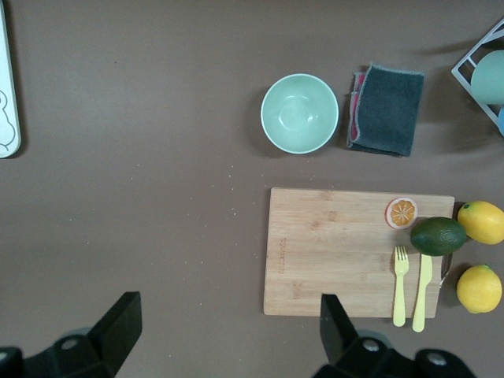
**Question:** Let me know whether the blue bowl exceeds 3 in in width.
**Answer:** yes

**Question:** What's the distance to the wooden cutting board from the camera position? Round it. Answer in a sentence.
**Answer:** The camera is separated from the wooden cutting board by 21 in.

